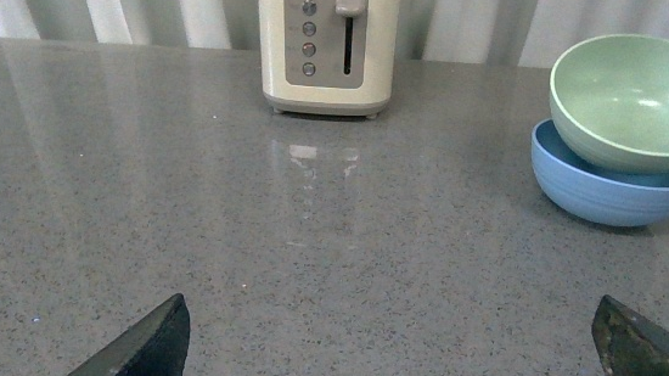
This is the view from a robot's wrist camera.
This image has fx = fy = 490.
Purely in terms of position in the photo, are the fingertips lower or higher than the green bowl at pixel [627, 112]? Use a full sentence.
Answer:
In the photo, the fingertips appear lower than the green bowl at pixel [627, 112].
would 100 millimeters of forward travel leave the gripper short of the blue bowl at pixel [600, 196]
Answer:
yes
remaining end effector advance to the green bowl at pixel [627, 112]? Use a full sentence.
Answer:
Depth-wise, along the approach, the green bowl at pixel [627, 112] lies in front of the fingers by 32.8 centimeters.
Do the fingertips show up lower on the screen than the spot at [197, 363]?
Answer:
No.
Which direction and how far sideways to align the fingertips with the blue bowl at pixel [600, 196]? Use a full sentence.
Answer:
To line the gripper up with the blue bowl at pixel [600, 196], it needs to move 18.0 centimeters to the right.
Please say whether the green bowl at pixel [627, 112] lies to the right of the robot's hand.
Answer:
yes
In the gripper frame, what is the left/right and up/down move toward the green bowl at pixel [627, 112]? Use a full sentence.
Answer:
Aligning the claw with the green bowl at pixel [627, 112] in the end effector's frame takes 24.1 centimeters to the right and 6.6 centimeters down.
